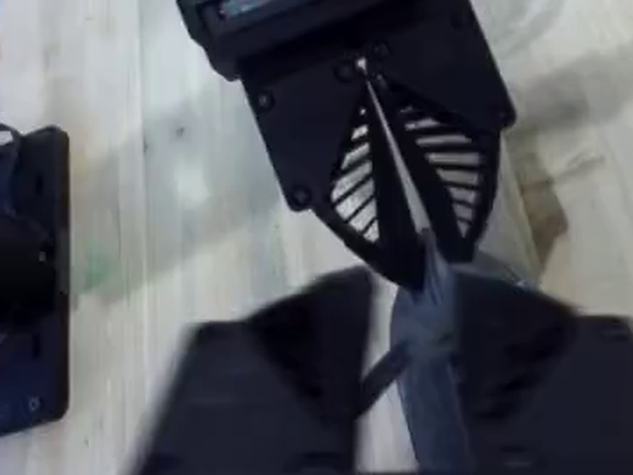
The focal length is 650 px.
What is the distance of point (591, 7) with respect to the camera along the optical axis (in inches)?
13.48

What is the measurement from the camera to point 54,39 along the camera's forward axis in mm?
526

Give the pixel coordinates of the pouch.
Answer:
(433, 367)

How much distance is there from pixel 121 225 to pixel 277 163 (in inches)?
9.32

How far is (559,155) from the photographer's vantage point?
32.5 centimetres

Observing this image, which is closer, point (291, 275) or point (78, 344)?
point (291, 275)

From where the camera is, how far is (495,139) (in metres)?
0.221

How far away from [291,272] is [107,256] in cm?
13.3

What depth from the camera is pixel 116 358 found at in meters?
0.407

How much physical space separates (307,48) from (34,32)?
15.40 inches

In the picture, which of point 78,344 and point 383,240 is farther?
point 78,344

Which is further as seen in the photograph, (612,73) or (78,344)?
(78,344)

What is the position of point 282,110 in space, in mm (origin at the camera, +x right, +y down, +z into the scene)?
(-11, -44, 228)

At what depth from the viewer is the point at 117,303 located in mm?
419

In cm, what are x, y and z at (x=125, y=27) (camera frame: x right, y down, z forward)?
(-13.8, -15.4, 49.7)

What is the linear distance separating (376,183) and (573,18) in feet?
0.629

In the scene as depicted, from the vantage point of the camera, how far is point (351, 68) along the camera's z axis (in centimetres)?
22.5

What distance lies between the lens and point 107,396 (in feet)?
1.315
